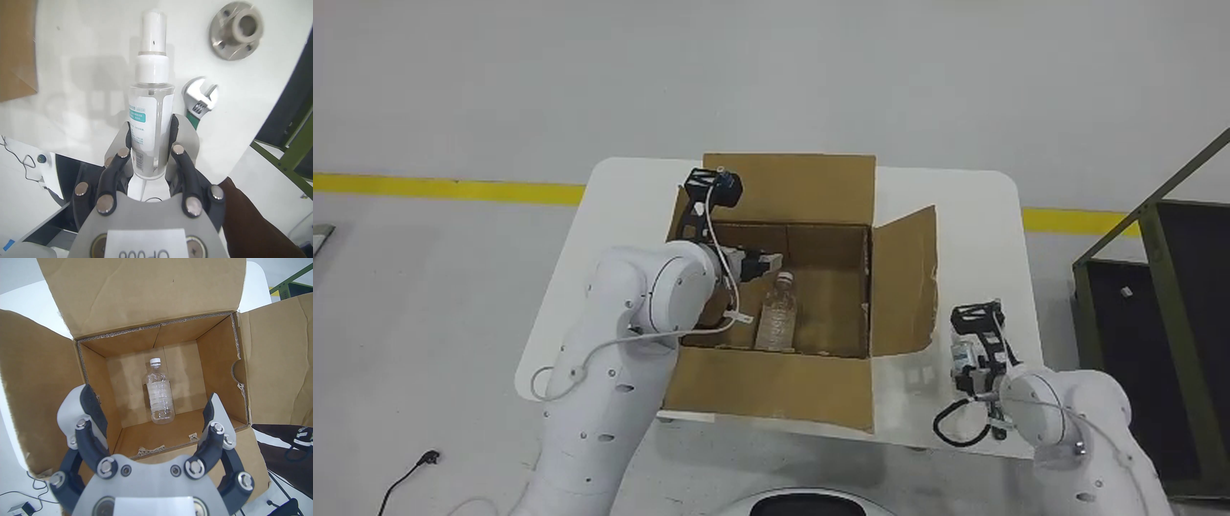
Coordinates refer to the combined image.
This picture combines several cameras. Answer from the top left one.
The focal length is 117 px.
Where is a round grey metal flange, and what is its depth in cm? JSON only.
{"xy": [236, 34], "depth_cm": 10.2}
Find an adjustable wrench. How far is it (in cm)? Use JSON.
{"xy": [200, 97], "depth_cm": 14.1}
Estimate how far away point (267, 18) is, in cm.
10.7
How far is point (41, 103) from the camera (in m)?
0.17
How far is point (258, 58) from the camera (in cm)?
12.4
